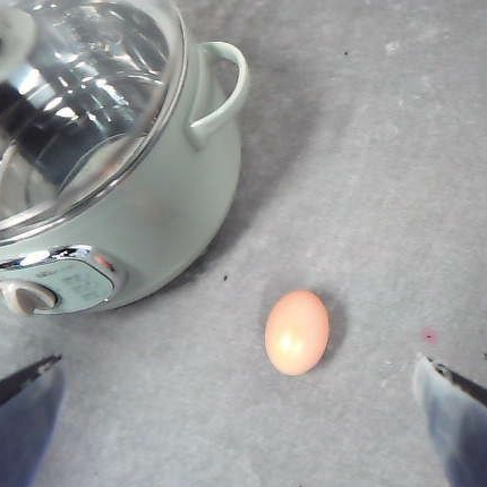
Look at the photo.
**Question:** Tap the lid on its left side, camera view. Does the lid end up closer or farther, relative to the egg at [297, 323]?
**Answer:** Closer

**Question:** To tap the lid on the edge nearest to the gripper, which edge should the gripper aim for, right or left as seen by the camera?
**Answer:** Right

